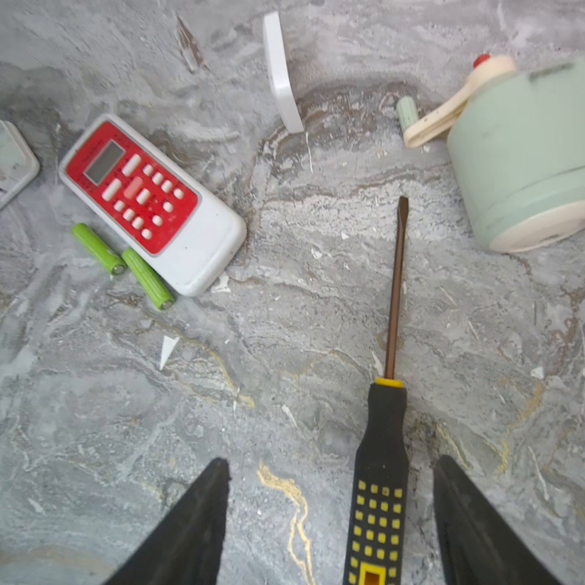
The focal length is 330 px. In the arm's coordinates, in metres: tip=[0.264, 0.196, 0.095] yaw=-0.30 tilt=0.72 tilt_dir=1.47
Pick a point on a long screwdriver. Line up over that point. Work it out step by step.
Long screwdriver: pixel (380, 470)
Spot straight below the gripper: (353, 429)
Error right in the image ~ 0.014 m
Error up in the image ~ -0.014 m
Image right, in the arm's axes = (cos(yaw), sin(yaw)) = (cos(-0.30), sin(-0.30)) = (0.955, -0.296)
Image up, in the arm's axes = (-sin(yaw), cos(yaw)) = (0.296, 0.955)
Move = error right * image right + error up * image up = 0.014 * (0.955, -0.296) + (-0.014) * (0.296, 0.955) = (0.009, -0.018) m
Target = tip + move = (0.264, 0.196) + (0.009, -0.018) = (0.273, 0.178) m
Distance to move = sqrt(0.009**2 + (-0.018)**2) = 0.02012 m
Lined up before moving (within 0.02 m)? 0.02012 >= 0.02, so no
